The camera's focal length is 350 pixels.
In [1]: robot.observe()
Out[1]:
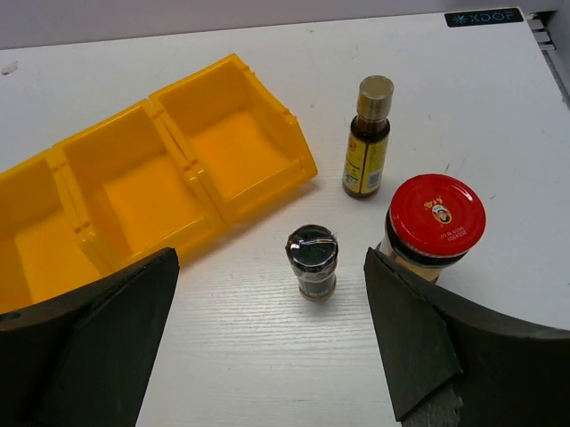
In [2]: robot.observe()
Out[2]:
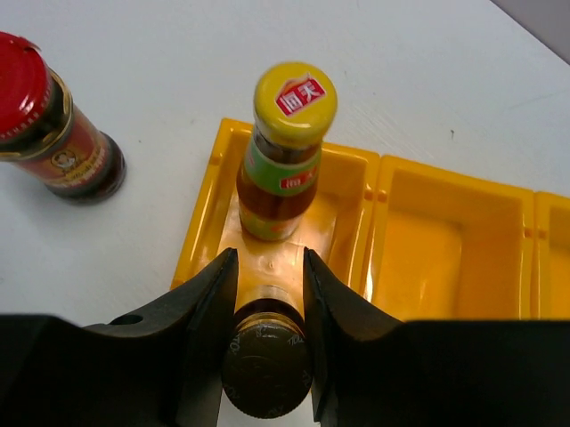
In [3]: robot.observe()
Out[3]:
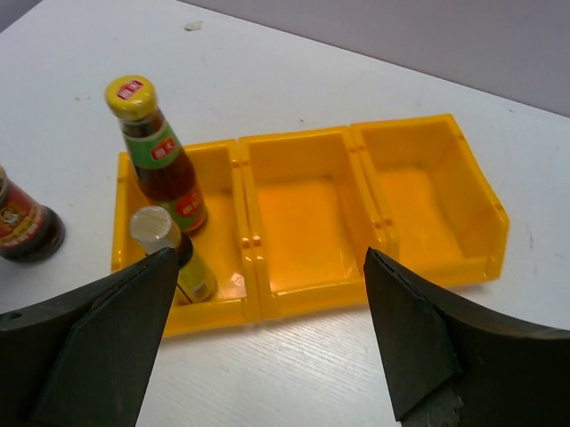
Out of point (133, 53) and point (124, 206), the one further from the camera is point (133, 53).
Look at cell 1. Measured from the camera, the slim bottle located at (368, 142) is 324 mm away.
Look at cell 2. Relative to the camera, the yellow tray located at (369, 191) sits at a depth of 248 mm.
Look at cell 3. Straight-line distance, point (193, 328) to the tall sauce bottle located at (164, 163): 149 mm.
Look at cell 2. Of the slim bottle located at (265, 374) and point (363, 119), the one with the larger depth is point (363, 119).
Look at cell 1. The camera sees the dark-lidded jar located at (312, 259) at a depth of 274 mm.
